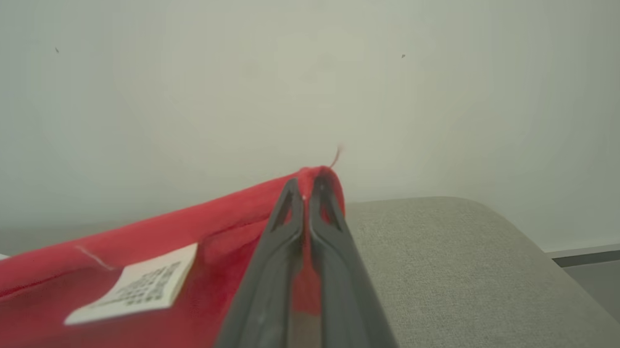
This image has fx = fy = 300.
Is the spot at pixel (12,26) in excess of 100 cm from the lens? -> no
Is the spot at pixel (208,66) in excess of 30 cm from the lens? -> yes
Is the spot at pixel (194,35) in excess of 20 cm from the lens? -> yes
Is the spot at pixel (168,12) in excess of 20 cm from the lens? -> yes
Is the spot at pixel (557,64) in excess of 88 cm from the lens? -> no
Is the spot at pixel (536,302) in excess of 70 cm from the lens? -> no
